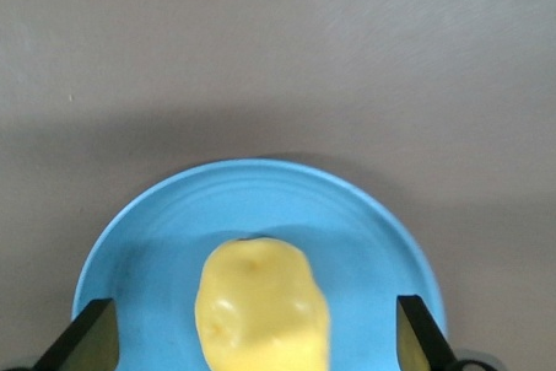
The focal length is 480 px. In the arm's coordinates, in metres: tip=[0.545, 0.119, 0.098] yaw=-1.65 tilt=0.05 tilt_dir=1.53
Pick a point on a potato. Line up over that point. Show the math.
Potato: at (263, 327)
Where the gripper would land: (275, 228)
Offset right in the image ≈ -0.004 m
Offset up in the image ≈ -0.035 m
Image right, in the arm's axes = (cos(yaw), sin(yaw)) = (cos(-1.65), sin(-1.65)) = (-0.079, -0.997)
Image up, in the arm's axes = (-sin(yaw), cos(yaw)) = (0.997, -0.079)
Move = offset right × image right + offset up × image up = -0.004 × (-0.079, -0.997) + (-0.035) × (0.997, -0.079) = (-0.035, 0.007) m
Target = tip + move = (0.545, 0.119) + (-0.035, 0.007) = (0.510, 0.126) m
Length of the move = √((-0.035)² + 0.007²) = 0.036 m
Lined up to begin with (within 0.02 m)? 0.036 ≥ 0.02, so no
